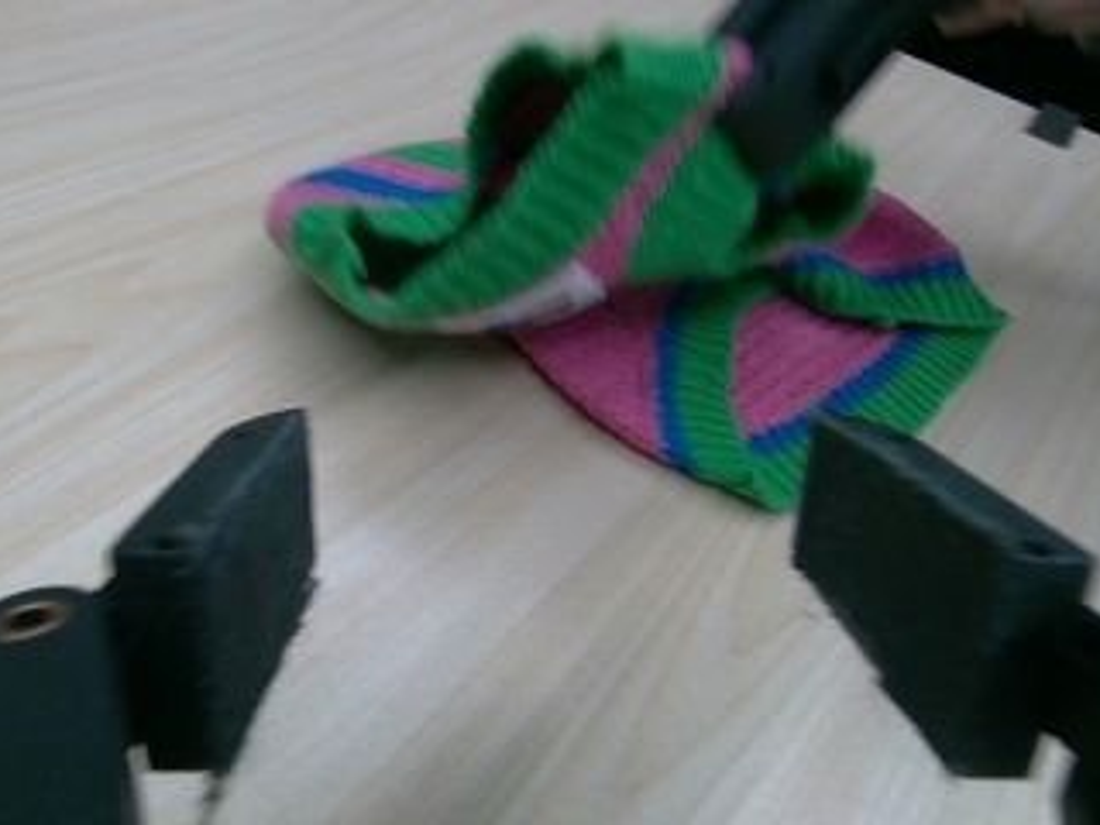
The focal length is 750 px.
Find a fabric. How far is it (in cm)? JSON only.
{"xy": [586, 232], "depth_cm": 16.2}
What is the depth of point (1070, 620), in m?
0.06
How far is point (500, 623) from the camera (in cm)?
16.2
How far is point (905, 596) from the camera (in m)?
0.07
